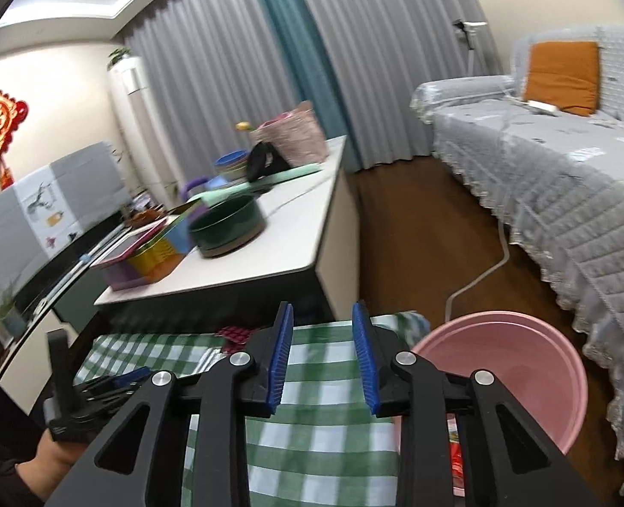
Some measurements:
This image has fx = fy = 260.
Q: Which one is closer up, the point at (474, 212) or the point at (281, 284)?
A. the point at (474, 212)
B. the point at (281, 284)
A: B.
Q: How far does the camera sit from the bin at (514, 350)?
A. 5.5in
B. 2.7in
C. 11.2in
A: C.
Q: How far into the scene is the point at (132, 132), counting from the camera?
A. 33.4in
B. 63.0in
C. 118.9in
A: B.
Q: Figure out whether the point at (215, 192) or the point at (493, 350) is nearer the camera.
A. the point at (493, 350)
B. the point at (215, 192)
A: A.
